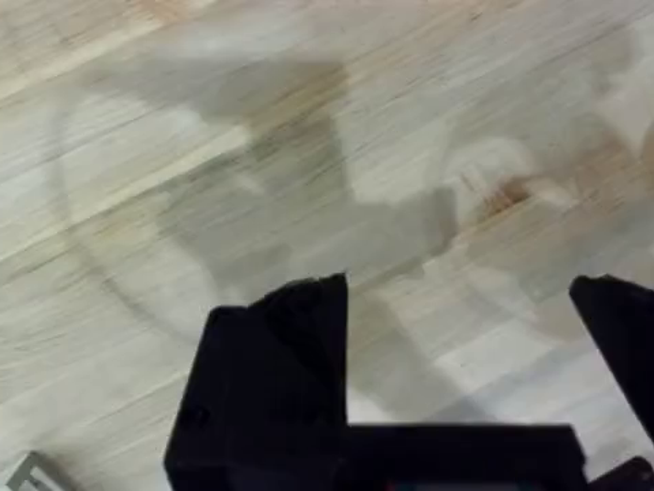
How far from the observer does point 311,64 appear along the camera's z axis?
0.361 meters

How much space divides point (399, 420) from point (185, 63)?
0.332 meters

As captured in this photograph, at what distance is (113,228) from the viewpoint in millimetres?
364

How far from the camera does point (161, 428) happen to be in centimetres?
39.7

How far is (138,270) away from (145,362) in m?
0.072

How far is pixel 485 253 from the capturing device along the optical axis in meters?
0.408

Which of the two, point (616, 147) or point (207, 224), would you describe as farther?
point (616, 147)

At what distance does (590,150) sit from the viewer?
1.323ft

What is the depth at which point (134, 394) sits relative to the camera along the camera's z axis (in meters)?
0.389

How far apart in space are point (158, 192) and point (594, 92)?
350 millimetres

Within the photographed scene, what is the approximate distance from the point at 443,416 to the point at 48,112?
0.388 meters

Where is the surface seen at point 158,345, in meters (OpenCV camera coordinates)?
(-0.128, 0.077, 0.385)

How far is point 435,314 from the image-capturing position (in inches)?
16.22

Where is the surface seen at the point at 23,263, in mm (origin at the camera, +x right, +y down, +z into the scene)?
(-214, 13, 360)

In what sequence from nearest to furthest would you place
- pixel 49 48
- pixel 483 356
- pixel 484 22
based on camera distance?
pixel 49 48, pixel 484 22, pixel 483 356

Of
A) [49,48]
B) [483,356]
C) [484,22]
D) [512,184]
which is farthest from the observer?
[483,356]

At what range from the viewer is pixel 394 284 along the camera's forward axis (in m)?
0.402

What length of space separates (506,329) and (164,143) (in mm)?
314

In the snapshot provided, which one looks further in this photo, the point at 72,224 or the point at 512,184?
the point at 512,184

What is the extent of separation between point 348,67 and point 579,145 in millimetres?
202

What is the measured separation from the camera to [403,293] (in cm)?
40.4

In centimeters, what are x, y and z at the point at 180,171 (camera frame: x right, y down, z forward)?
(-10.5, -5.3, 36.3)
